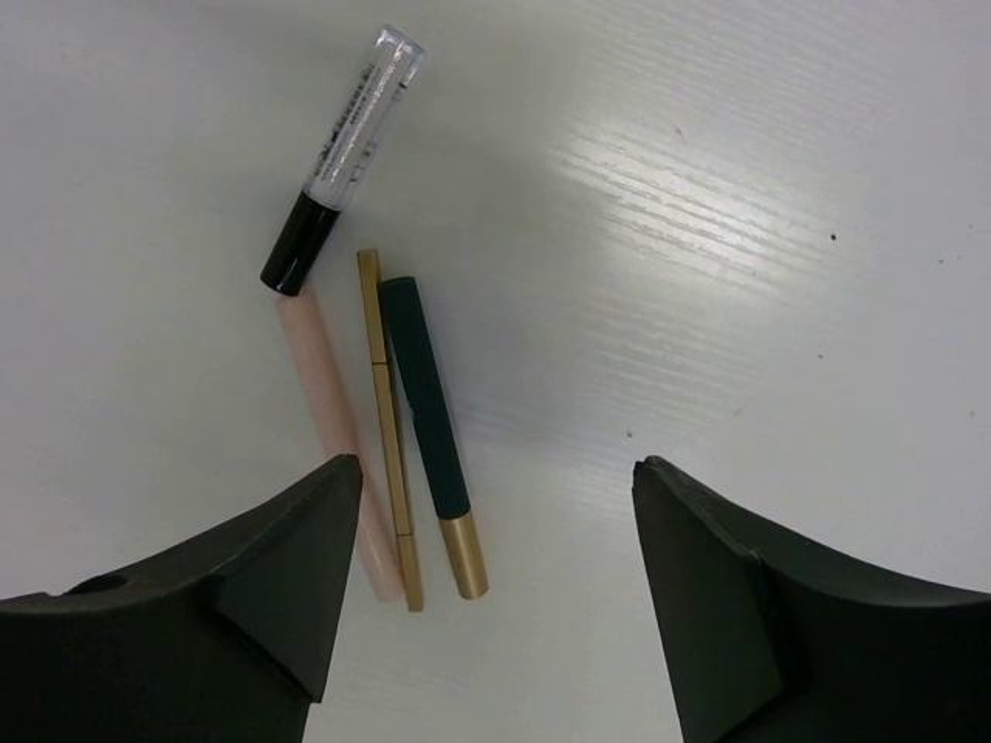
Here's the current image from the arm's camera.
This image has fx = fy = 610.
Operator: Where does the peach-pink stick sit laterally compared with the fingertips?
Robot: About 0.069m to the left, I think.
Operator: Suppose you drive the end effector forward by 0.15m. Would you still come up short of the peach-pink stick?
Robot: No
